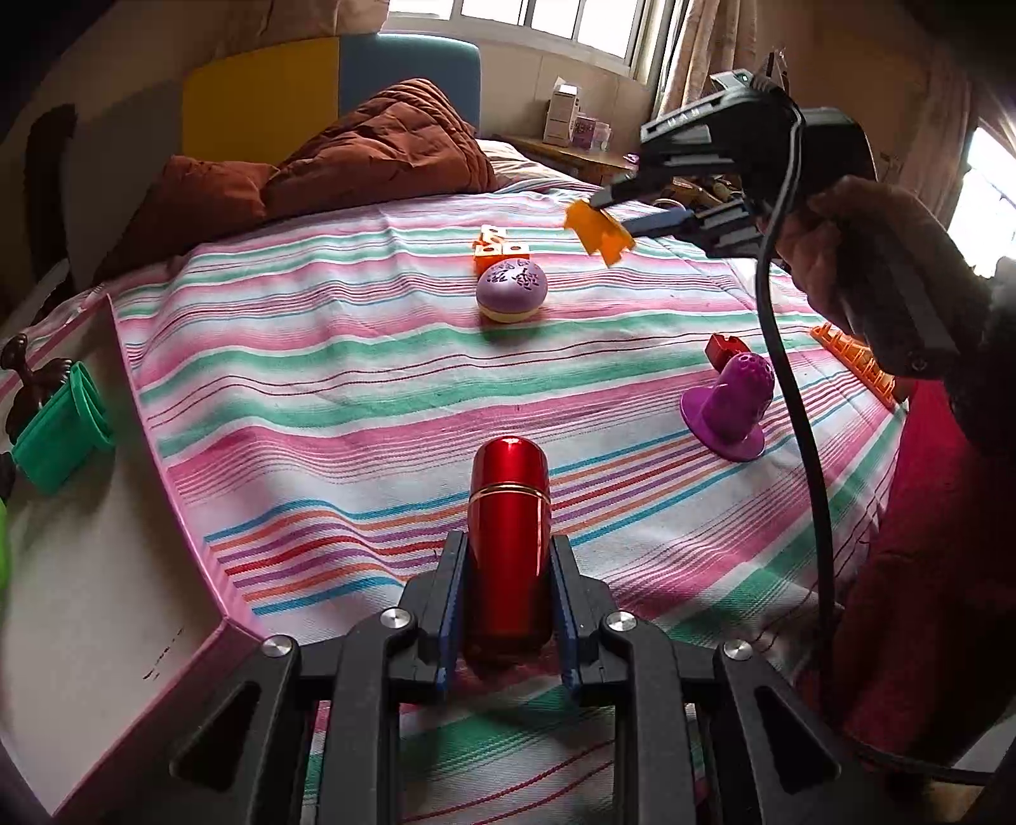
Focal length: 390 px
> If the purple cone toy were slid straight toward the purple egg at x=512, y=294, would it move right or left across the image?
a: left b: right
a
> Should the photographer's focus distance for the purple cone toy be set farther or nearer compared with that for the red cylinder at x=508, y=540?
a: farther b: nearer
a
> Mirror this picture across its vertical midline: is the purple cone toy now right or left of centre?
a: right b: left
b
> If rows were numbered upward starting from the bottom edge, which of the red cylinder at x=508, y=540 or the purple cone toy would be in a higher-numbered row?
a: the purple cone toy b: the red cylinder
a
